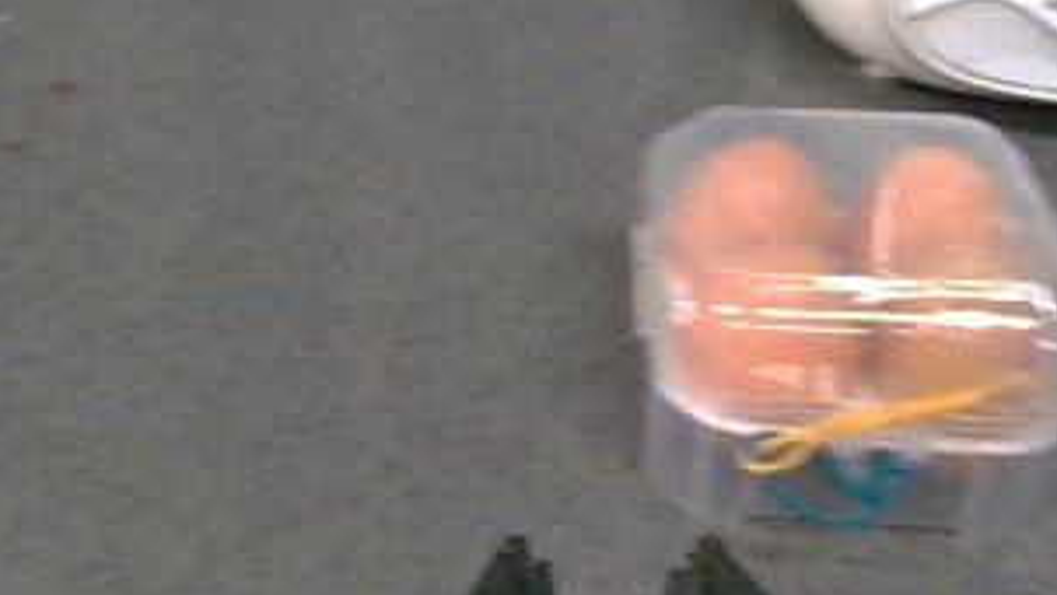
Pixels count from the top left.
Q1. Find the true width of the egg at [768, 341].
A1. 3.9 cm

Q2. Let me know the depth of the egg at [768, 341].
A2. 31.0 cm

